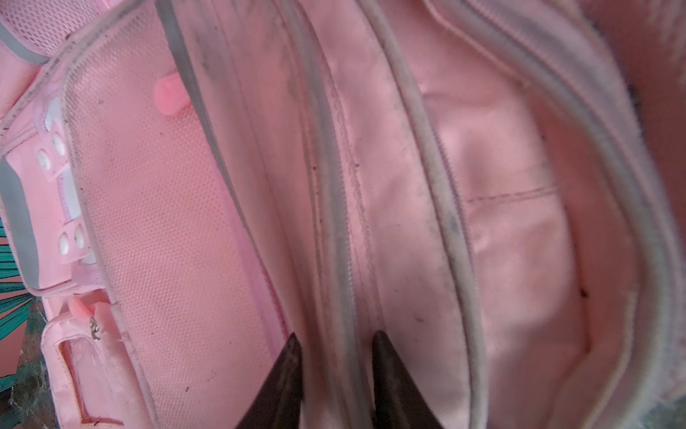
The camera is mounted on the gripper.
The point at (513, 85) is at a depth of 0.068 m.
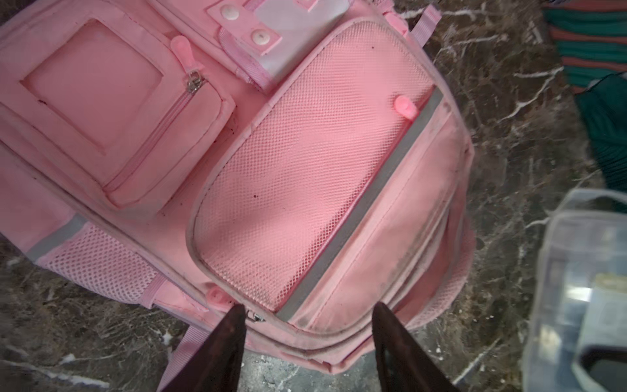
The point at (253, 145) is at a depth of 0.150 m.
